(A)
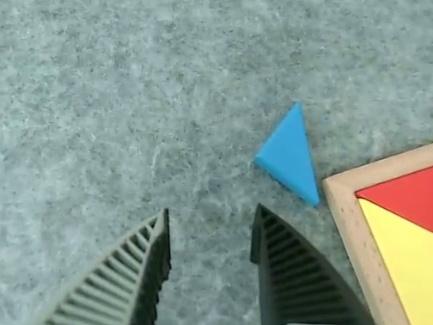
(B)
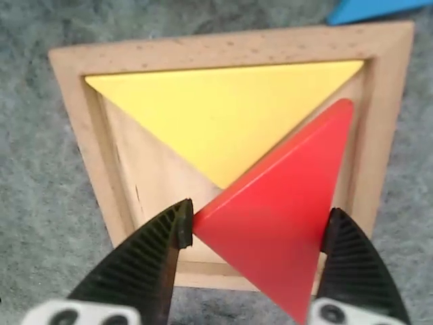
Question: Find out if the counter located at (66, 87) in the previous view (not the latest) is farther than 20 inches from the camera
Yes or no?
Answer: no

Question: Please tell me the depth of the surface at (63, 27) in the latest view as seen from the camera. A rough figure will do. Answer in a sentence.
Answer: The camera is 5 inches from the surface at (63, 27) in the latest view.

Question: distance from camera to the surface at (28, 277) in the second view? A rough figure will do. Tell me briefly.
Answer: 8 inches, roughly.

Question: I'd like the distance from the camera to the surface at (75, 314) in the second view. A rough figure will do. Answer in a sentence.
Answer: It's 3 inches away.

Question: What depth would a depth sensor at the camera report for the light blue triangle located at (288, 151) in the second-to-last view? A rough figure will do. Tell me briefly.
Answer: Roughly 7 inches from the viewpoint.

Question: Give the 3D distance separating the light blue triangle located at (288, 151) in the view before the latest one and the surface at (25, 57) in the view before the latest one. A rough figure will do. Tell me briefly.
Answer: roughly 5 inches

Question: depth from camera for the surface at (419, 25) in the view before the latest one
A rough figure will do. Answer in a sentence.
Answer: It's 8 inches away.

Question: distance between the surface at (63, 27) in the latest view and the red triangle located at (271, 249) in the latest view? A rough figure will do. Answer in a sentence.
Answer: My estimate is 5 inches.

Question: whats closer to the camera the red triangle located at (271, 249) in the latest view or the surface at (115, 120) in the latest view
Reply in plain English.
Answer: The red triangle located at (271, 249) in the latest view, I think.

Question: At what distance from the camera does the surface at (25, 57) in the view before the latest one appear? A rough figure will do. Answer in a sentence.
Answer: The depth is 7 inches.

